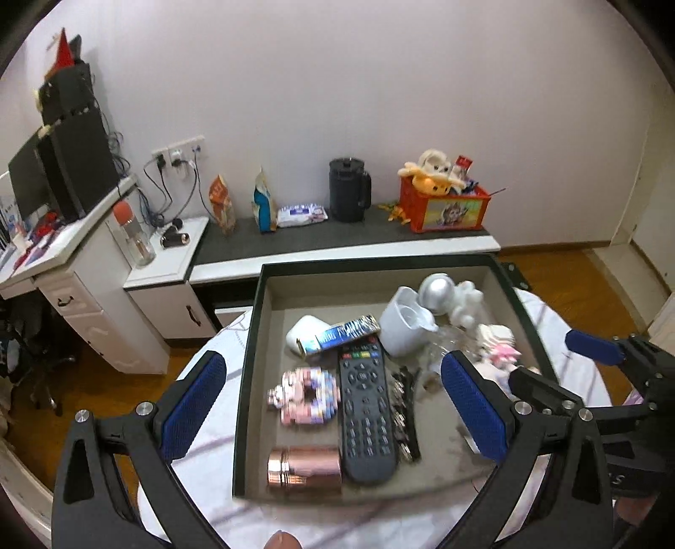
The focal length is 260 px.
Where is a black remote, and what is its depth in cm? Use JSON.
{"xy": [369, 450], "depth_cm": 17.2}
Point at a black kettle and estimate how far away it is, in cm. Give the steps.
Location: (350, 182)
Opposite edges: (329, 190), (371, 190)
Size in pixels = 371 - 329 = 42 px
Physical size ~ 15.2 cm
Depth = focal length * physical size / size in pixels = 260 * 15.2 / 42 = 94.1 cm
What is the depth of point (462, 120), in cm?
84.8
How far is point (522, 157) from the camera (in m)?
0.960
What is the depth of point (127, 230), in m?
0.699
